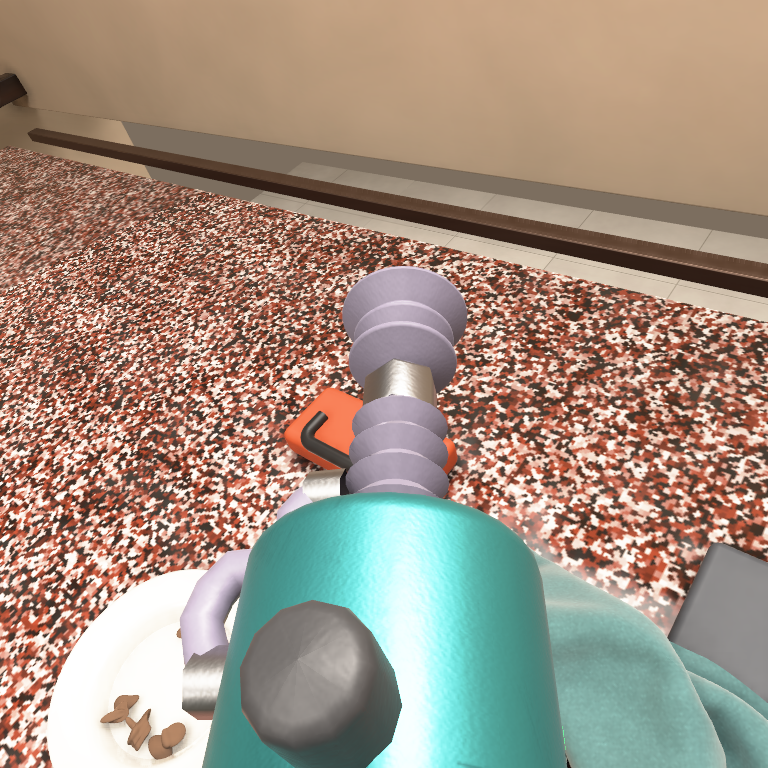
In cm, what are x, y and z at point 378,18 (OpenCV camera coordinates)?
(-0.7, -46.4, 78.8)

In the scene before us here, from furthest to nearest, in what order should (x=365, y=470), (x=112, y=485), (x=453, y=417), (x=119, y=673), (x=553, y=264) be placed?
(x=553, y=264) → (x=112, y=485) → (x=453, y=417) → (x=119, y=673) → (x=365, y=470)

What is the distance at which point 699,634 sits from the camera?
1.164 ft

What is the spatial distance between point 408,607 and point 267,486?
0.475 m

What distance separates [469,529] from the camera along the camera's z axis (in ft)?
0.232

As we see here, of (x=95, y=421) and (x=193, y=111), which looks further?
(x=193, y=111)

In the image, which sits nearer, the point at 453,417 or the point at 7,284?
the point at 453,417

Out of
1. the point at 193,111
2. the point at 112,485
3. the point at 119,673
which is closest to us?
the point at 119,673

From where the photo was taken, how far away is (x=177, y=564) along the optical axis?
488 millimetres

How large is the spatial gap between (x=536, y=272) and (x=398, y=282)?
553 millimetres

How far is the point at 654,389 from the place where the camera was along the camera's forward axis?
0.500 meters

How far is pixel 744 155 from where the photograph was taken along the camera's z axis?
63.1cm

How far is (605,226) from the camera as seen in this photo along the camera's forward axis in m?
2.142

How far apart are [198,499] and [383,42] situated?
631 mm

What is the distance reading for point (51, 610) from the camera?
485 millimetres

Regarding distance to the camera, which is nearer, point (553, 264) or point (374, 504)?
point (374, 504)

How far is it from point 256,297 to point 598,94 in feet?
1.453

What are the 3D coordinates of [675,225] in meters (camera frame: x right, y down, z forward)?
(0.967, -0.526, 2.059)

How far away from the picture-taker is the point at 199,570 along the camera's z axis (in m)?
0.453

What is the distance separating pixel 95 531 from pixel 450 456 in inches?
12.26

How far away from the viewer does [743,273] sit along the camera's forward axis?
561 millimetres

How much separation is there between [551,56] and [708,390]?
0.422 meters

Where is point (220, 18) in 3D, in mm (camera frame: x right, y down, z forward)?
(-254, -568, 964)
